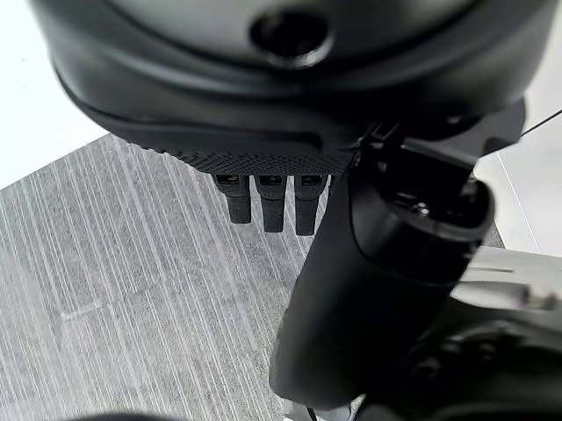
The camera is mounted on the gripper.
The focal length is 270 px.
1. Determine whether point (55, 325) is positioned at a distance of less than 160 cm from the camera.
yes
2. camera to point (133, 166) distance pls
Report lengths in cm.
It's about 65.3 cm away.
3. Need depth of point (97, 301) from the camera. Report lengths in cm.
Its depth is about 65.4 cm.
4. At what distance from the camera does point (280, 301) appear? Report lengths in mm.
Approximately 602 mm.
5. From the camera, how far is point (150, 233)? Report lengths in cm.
The depth is 64.5 cm.
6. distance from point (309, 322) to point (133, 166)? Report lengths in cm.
My estimate is 70.6 cm.
